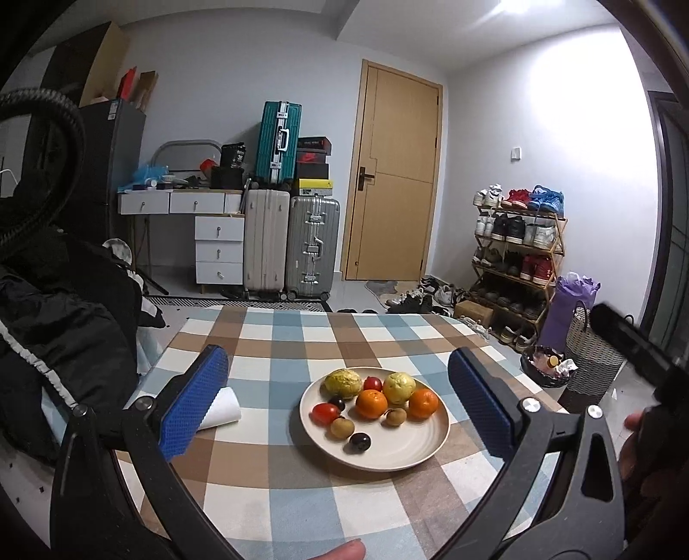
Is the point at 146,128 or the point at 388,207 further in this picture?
the point at 388,207

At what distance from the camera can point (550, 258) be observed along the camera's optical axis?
1387 mm

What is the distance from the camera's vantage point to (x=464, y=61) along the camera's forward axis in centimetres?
228.1

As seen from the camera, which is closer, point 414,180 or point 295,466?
point 295,466

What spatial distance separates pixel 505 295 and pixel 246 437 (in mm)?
2070

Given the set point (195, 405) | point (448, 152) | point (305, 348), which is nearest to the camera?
point (195, 405)

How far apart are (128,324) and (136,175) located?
1.92 meters

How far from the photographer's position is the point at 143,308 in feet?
2.50

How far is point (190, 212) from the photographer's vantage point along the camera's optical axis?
172.8 centimetres

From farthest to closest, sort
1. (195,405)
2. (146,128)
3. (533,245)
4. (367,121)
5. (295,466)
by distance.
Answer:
(367,121), (146,128), (533,245), (295,466), (195,405)

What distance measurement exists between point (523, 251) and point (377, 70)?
2.56m

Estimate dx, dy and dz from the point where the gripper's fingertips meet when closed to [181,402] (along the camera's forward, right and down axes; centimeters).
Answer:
(-6.3, -5.1, 0.8)

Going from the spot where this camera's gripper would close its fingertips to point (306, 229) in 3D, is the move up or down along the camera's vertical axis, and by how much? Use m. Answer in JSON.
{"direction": "up", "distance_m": 0.349}

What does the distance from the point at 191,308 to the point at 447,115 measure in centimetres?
369.5

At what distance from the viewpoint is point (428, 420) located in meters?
0.34

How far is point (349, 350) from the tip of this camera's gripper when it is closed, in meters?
0.43

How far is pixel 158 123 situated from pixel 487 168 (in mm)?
3483

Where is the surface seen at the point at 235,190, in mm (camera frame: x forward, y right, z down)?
(1834, -768, -606)

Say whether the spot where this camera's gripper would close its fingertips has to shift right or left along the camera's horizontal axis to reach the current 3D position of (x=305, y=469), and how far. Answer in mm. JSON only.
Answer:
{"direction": "left", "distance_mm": 39}

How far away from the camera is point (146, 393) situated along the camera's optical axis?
29.3 centimetres

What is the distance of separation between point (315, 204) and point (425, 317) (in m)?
1.44

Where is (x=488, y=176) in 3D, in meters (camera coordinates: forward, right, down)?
(2.345, 1.598, -0.994)

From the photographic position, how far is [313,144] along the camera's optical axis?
208.8cm

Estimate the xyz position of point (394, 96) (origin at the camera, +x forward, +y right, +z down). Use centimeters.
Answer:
(263.6, 68.4, -208.5)

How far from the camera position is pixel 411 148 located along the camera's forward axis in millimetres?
2874

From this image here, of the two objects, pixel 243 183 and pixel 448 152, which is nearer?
pixel 243 183

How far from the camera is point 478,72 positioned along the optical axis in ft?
7.31
